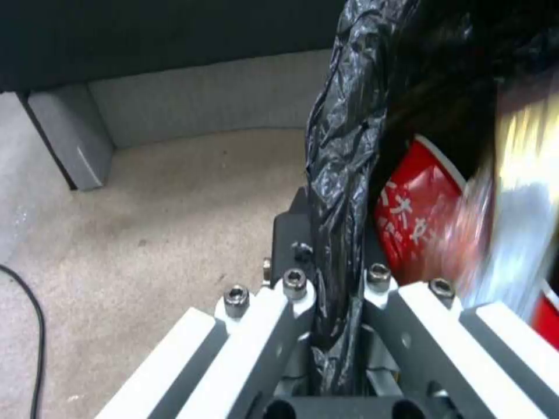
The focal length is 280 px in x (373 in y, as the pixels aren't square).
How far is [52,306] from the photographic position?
1.511 feet

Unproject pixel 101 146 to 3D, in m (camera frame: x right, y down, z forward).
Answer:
(-0.402, -0.112, 0.640)

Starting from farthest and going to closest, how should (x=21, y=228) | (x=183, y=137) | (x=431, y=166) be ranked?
(x=183, y=137)
(x=21, y=228)
(x=431, y=166)

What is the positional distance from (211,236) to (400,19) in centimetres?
45.6

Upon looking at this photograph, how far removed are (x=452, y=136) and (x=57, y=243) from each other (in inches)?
25.57

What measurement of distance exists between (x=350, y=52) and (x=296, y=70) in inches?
21.91

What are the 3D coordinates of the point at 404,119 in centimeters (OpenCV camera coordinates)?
(8.6, -4.7, 19.1)

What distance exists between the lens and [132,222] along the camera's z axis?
1.841 feet

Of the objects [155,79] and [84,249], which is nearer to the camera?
[84,249]

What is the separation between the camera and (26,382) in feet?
1.29

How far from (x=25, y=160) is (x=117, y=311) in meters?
0.48

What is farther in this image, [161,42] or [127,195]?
[127,195]

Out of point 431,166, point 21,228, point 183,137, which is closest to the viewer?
point 431,166

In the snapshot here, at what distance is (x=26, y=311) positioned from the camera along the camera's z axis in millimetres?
459

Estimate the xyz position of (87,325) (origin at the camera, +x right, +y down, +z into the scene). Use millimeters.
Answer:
(-299, 134, 437)

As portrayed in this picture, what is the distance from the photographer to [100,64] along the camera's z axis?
0.47 metres

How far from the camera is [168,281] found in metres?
0.47

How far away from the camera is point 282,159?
2.128ft

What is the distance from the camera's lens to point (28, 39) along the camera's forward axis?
431 millimetres

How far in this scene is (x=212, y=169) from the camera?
0.64 metres

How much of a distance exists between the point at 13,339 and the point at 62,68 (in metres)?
0.33

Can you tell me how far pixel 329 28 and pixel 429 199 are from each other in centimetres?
36.8
